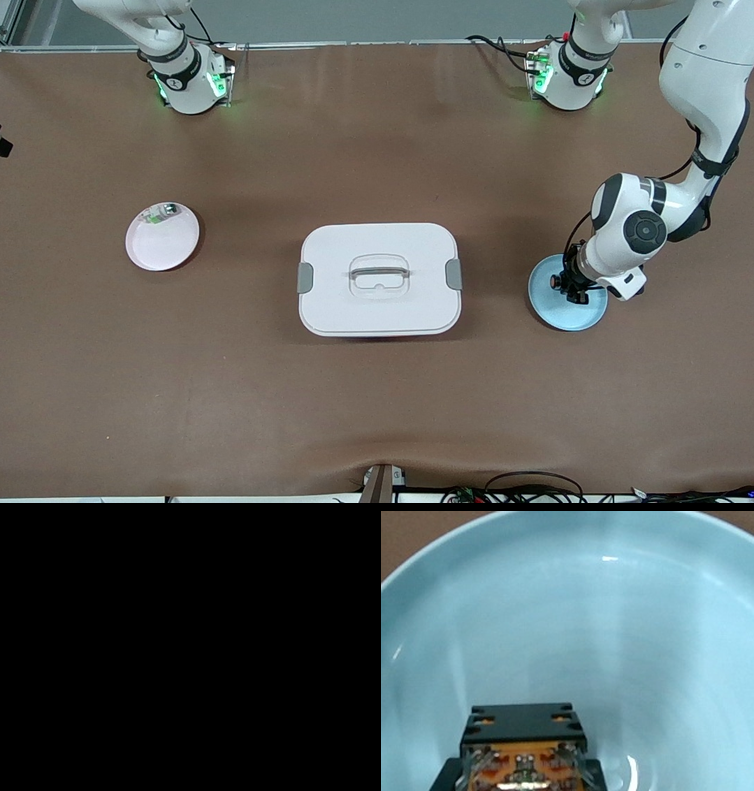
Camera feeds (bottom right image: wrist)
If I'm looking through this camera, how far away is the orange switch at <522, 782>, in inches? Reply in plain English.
The orange switch at <522, 782> is at a depth of 4.9 inches.
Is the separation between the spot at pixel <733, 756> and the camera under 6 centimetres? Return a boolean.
False
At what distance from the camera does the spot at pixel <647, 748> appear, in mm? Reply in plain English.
In this image, the depth of the spot at pixel <647, 748> is roughly 161 millimetres.
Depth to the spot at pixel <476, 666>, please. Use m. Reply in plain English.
The spot at pixel <476, 666> sits 0.156 metres from the camera.
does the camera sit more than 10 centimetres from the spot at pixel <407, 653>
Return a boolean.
True
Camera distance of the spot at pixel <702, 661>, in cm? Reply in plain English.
In camera coordinates, the spot at pixel <702, 661> has a depth of 15.4 centimetres.
